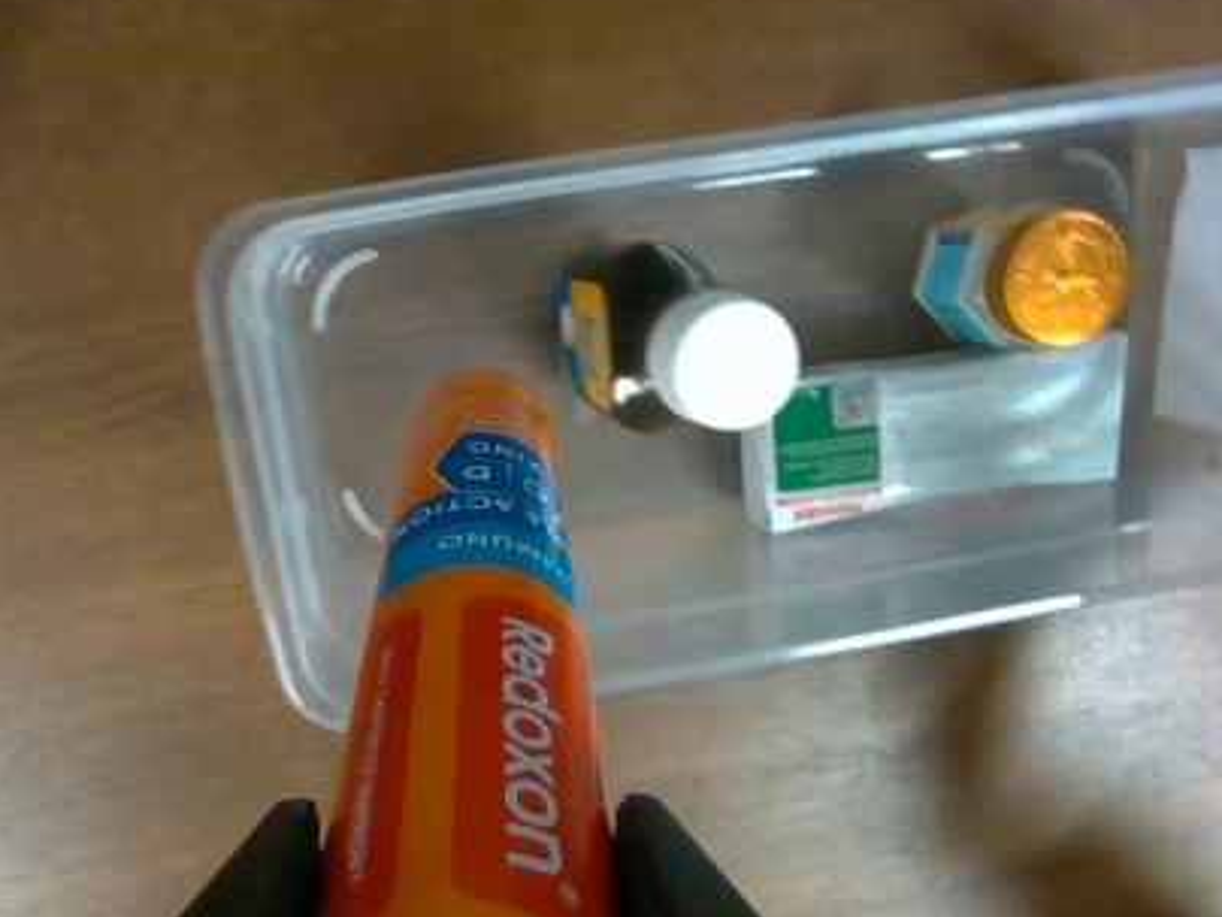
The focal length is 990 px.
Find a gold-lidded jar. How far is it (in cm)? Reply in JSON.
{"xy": [1023, 267], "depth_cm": 28.4}
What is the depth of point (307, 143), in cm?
30.8
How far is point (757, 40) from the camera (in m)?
0.314
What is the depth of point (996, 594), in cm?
27.2
